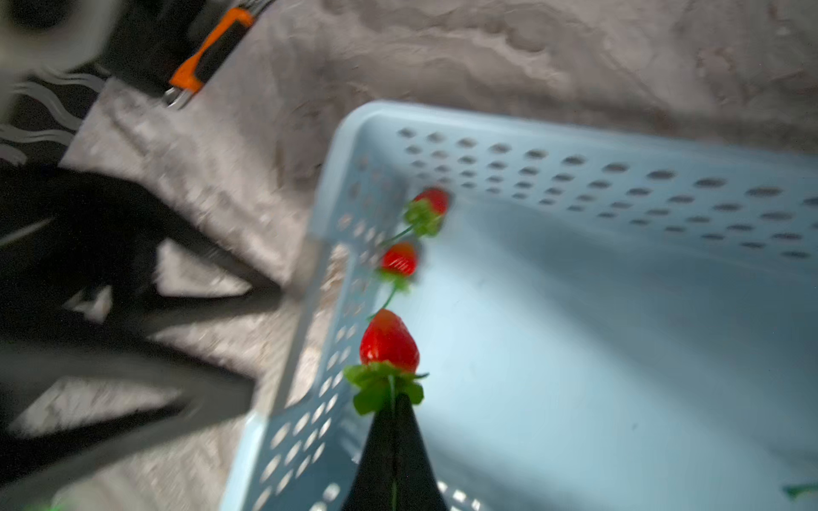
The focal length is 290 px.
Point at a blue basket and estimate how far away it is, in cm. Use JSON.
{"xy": [609, 314], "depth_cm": 16.9}
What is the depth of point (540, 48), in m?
0.202
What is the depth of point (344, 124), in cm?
14.6
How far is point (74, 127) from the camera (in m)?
0.359
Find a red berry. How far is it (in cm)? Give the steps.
Location: (398, 261)
Edge pixels: (396, 273), (406, 241)
Apparent size = sqrt((406 - 396)^2 + (273 - 241)^2) = 34 px
Physical size: about 2.2 cm
Depth = focal length * physical size / apparent size = 290 * 2.2 / 34 = 18.8 cm
